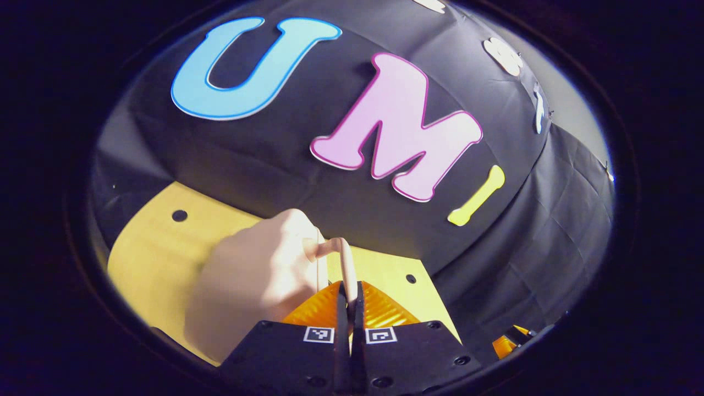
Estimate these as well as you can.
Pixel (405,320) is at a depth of 3.0 in.
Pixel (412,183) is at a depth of 17.4 in.
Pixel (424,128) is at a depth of 13.4 in.
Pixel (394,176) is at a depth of 16.9 in.
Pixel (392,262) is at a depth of 26.7 in.
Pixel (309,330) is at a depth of 2.5 in.
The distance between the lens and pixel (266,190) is 17.0 in.
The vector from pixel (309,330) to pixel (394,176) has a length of 16.3 in.
